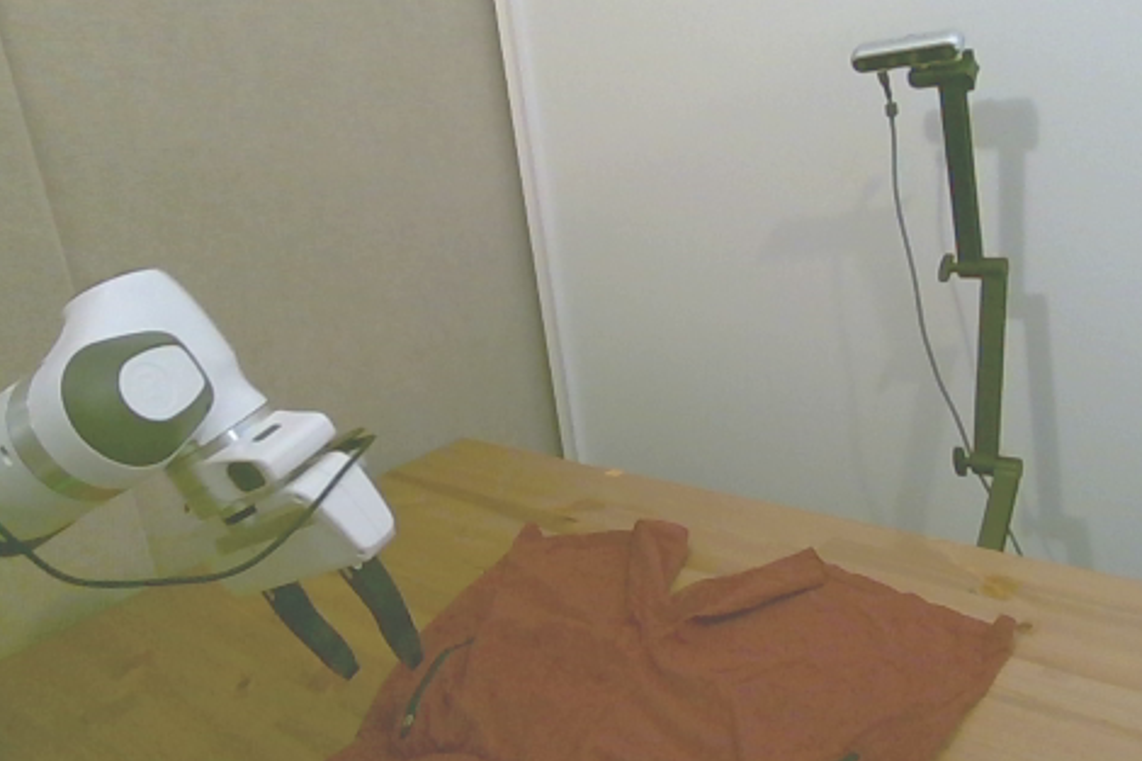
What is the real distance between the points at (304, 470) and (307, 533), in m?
0.05
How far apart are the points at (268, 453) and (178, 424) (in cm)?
6.5
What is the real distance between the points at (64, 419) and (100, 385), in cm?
2.8
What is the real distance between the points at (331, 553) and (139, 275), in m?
0.24
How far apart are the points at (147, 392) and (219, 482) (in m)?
0.10
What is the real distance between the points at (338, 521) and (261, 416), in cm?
10.6
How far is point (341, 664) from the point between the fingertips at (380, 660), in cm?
4.1
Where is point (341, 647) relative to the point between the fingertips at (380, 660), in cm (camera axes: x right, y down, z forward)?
-3.7, -0.2, 2.3
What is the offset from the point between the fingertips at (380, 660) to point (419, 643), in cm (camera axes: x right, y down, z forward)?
3.5, -2.1, -2.4
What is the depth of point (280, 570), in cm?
71.9
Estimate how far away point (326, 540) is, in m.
0.67
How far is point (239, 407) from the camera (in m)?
0.68
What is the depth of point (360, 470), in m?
0.68
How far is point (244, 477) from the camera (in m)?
0.66
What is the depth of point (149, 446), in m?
0.58
